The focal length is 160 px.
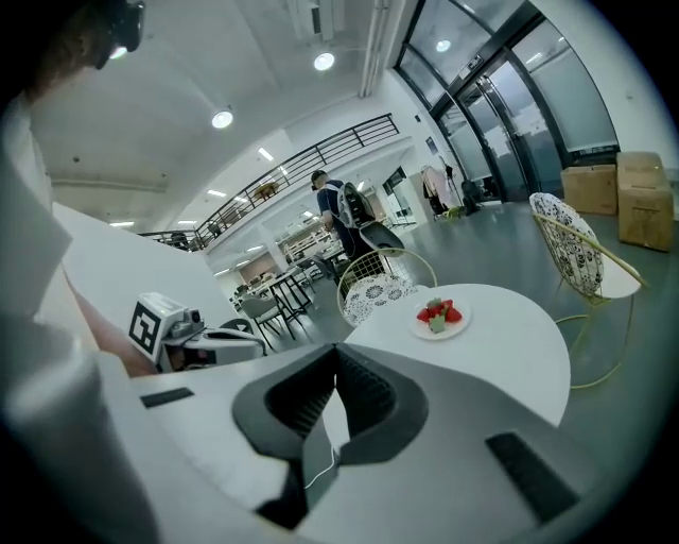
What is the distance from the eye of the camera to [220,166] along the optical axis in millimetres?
3928

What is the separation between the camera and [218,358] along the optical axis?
0.156m

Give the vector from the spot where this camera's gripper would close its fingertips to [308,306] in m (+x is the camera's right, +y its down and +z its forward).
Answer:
(-0.583, 0.681, 2.899)

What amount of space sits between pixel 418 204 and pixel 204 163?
21.606 ft

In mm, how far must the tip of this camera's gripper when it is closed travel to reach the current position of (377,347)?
316

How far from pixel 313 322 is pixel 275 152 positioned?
16.657ft

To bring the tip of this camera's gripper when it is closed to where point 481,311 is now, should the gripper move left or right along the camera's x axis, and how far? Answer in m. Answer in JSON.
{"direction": "right", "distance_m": 0.325}

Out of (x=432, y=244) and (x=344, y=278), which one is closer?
(x=344, y=278)

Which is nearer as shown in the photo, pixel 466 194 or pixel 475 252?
pixel 475 252

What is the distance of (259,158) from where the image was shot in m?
4.238

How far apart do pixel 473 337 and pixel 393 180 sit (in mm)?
5769

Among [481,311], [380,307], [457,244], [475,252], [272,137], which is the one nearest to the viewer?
[481,311]

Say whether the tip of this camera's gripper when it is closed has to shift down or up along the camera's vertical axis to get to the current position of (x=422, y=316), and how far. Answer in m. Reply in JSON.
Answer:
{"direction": "down", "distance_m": 0.063}

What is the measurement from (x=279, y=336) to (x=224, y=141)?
5.305m

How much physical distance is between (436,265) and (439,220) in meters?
2.508

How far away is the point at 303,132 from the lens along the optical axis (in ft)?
13.068

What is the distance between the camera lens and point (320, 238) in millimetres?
4615

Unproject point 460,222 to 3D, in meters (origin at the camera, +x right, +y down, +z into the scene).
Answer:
(2.646, -0.990, 2.924)

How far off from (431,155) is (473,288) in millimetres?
4820

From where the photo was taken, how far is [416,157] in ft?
13.111

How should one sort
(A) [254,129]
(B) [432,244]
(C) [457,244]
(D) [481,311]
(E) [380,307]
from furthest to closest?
(A) [254,129] → (B) [432,244] → (C) [457,244] → (E) [380,307] → (D) [481,311]

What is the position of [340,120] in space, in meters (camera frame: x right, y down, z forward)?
(0.035, -4.500, 3.874)

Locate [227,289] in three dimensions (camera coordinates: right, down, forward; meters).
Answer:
(-3.972, 0.759, 5.043)

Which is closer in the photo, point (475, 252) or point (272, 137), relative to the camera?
point (475, 252)

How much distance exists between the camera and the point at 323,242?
4.575 metres

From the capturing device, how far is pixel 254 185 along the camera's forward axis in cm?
450.7

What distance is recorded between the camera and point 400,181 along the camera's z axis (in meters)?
4.626
